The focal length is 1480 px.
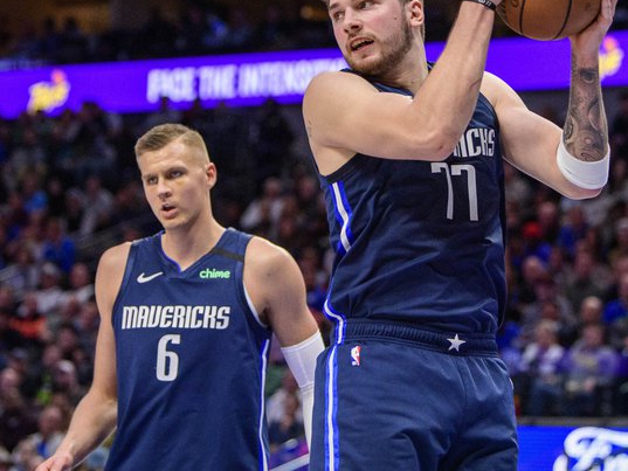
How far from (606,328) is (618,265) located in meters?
1.38

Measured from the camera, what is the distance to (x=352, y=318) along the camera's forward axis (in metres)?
3.81

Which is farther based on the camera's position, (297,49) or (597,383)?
(297,49)

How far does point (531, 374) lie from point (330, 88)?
909 cm

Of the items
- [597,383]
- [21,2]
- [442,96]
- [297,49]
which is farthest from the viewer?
[21,2]

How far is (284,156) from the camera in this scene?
19.6m

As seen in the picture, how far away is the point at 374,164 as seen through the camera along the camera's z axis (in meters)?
3.78

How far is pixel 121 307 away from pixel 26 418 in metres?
8.68

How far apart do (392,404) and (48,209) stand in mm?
16870

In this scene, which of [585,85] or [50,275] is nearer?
[585,85]

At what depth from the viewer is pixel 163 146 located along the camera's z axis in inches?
212

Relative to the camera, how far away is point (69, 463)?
4.89 m

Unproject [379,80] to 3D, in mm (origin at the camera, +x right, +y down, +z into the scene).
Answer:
(173, -412, 3921)

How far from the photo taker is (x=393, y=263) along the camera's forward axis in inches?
147

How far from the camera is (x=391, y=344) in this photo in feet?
12.2

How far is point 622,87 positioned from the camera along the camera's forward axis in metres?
20.2

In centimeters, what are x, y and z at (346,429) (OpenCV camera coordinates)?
(8, 48, 366)

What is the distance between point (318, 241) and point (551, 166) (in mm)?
12395

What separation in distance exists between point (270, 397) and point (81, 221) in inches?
297

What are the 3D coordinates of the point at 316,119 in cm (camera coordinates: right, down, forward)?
(1, -30, 383)

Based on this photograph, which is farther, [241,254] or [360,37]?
[241,254]

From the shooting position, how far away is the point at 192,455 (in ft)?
16.7

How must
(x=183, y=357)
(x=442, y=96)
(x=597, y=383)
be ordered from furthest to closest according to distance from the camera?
1. (x=597, y=383)
2. (x=183, y=357)
3. (x=442, y=96)
